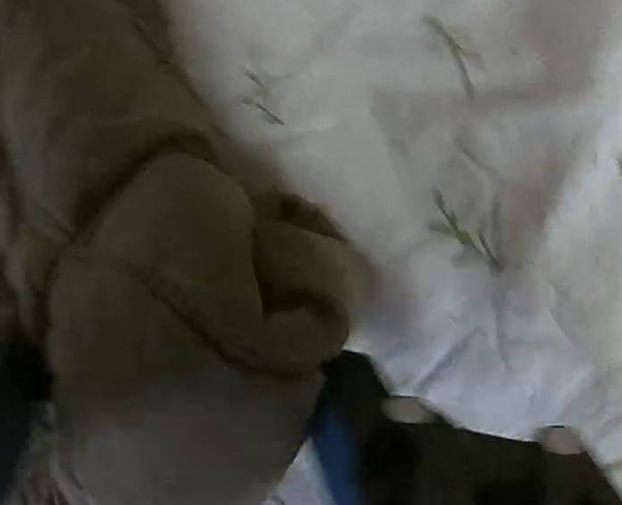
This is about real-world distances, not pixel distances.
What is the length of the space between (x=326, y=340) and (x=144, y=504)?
4.7cm

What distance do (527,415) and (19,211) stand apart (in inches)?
4.99

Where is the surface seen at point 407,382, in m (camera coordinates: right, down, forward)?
(0.025, 0.032, 0.133)

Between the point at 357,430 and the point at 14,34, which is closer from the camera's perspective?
the point at 357,430

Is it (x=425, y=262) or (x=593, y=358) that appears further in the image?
(x=425, y=262)

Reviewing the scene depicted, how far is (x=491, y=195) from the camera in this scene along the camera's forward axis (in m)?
0.128

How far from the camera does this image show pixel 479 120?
0.433 ft

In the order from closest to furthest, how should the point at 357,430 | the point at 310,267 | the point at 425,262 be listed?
the point at 357,430, the point at 310,267, the point at 425,262

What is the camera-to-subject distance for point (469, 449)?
3.18 inches

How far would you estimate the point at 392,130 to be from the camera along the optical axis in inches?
5.66

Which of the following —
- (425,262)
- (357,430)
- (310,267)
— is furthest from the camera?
(425,262)

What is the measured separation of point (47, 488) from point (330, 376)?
6.7 centimetres

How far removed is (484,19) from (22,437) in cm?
14.8

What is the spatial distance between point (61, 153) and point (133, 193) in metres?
0.019

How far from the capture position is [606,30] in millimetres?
116

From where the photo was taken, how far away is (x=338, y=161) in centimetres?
15.0

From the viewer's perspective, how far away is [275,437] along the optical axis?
0.098 meters

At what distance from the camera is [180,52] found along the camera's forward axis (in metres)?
0.181

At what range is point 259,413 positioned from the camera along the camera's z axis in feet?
0.314

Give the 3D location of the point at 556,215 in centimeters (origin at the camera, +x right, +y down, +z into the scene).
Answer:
(5.8, -0.6, 11.9)

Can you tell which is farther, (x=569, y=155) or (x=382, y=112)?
(x=382, y=112)

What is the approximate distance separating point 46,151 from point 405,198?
0.088 meters

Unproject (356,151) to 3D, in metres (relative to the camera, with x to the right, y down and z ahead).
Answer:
(0.013, -0.027, 0.148)
